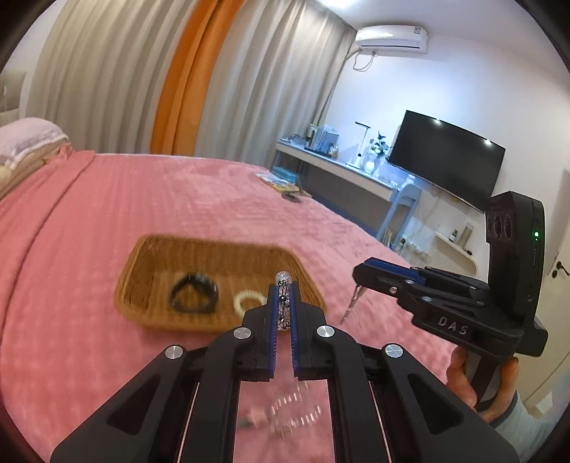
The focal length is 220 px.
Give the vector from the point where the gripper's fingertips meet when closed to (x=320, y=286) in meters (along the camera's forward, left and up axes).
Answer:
(0.321, -0.075, -0.073)

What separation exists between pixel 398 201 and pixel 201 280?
4.651 ft

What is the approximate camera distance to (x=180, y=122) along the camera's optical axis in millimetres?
1543

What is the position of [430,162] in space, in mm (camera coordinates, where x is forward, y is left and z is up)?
(1412, -1175, 591)

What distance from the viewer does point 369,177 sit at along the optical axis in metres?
1.390

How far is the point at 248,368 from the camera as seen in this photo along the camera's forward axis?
6.3 centimetres

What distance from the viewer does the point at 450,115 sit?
123.2 cm

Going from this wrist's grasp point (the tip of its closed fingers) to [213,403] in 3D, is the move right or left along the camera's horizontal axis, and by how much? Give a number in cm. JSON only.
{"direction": "left", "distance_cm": 1.9}

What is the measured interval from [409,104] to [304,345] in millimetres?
2226

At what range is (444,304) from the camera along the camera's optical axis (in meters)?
0.101

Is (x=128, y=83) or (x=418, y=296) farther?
(x=128, y=83)

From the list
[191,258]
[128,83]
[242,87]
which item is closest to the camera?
[191,258]

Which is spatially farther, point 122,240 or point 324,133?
point 324,133

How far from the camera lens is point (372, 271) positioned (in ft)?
0.541

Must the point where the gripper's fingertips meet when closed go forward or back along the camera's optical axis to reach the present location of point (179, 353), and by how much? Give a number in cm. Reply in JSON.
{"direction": "back", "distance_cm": 6.8}

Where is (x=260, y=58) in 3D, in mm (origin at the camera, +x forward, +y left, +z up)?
(1576, 236, 1690)

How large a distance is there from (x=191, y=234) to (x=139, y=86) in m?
1.645

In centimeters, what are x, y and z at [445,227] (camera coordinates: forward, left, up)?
(142.1, -129.4, 6.6)

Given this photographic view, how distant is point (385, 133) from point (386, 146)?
14.7cm

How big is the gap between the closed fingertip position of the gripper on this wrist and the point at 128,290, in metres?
0.218

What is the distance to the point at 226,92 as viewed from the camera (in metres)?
1.623

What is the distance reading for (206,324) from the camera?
221mm

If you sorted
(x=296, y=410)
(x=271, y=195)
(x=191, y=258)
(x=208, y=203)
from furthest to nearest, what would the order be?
(x=271, y=195) → (x=208, y=203) → (x=191, y=258) → (x=296, y=410)

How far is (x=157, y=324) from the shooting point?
197 mm

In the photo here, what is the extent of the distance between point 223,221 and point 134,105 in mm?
1557

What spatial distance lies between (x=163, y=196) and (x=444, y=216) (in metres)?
1.856

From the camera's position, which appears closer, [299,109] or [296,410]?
[296,410]
